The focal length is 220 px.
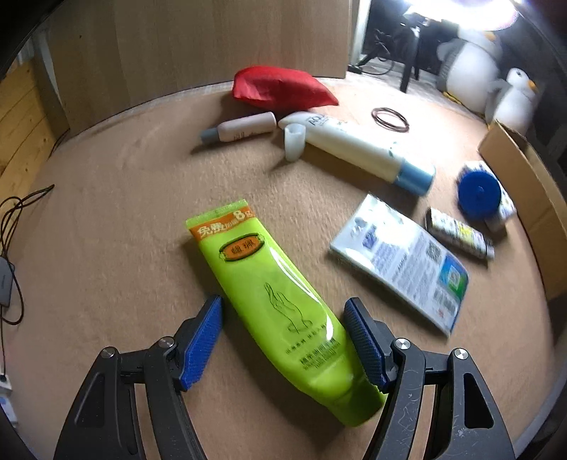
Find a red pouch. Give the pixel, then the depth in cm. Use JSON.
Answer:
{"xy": [280, 88], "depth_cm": 17.4}

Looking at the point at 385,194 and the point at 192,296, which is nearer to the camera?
the point at 192,296

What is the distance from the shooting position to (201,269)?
0.131m

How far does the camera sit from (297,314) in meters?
0.103

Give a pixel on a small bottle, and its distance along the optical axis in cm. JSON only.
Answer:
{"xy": [241, 129], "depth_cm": 17.9}

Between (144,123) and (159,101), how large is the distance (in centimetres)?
7.8

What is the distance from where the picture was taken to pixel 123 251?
135mm

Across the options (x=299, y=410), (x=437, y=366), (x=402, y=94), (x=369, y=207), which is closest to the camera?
(x=437, y=366)

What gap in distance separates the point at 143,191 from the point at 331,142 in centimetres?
16.9

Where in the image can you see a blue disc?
(478,193)

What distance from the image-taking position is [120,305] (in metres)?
0.116

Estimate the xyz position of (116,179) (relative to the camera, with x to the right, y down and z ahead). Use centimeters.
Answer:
(-17.7, -6.5, 17.2)

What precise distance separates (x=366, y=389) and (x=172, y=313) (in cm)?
11.8

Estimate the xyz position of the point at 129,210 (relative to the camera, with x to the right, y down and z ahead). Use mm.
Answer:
(-134, -26, 153)

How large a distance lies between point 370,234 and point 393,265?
0.026m

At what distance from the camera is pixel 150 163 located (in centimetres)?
17.9

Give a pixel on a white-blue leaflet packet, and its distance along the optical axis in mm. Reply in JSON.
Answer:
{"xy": [404, 258], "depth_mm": 127}

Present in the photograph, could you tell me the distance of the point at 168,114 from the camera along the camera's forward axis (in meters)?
0.226

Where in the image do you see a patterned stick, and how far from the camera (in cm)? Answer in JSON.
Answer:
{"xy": [457, 234], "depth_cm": 13.4}

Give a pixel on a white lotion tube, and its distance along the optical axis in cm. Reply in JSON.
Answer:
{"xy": [358, 152], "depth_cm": 15.6}

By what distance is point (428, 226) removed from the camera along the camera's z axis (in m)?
0.144

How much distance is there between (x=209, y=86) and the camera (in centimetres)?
27.0

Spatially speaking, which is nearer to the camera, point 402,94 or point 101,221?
point 101,221
